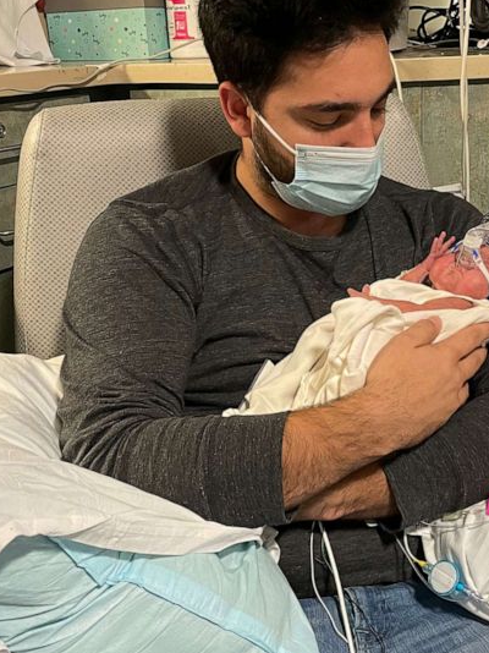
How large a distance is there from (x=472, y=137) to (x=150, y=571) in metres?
1.26

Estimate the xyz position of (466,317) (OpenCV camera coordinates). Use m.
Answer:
(0.28, -0.01, 1.14)

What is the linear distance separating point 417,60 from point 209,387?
0.92 m

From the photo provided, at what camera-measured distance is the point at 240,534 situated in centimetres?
100

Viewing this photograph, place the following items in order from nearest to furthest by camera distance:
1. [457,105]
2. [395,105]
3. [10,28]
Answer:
[395,105] → [457,105] → [10,28]

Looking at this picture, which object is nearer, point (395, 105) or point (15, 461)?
point (15, 461)

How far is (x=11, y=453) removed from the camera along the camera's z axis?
0.96 meters

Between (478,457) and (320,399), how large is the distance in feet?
0.67

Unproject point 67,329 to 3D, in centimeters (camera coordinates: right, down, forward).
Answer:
(-22, 0, 119)

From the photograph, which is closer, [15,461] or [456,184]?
[15,461]

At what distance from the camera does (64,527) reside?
86 centimetres

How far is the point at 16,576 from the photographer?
33.3 inches

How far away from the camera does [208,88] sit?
202 cm

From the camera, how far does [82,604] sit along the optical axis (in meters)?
0.88

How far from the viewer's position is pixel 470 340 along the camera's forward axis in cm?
112

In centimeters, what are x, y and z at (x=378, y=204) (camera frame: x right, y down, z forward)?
(20, -18, 134)

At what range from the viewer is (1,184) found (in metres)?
1.94

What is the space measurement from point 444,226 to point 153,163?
46 cm

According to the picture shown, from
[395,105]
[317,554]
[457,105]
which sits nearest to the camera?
[317,554]

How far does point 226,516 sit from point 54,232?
0.56m

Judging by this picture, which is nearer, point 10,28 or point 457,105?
point 457,105

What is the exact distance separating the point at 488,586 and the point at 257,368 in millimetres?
409

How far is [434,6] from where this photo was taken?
2.09 metres
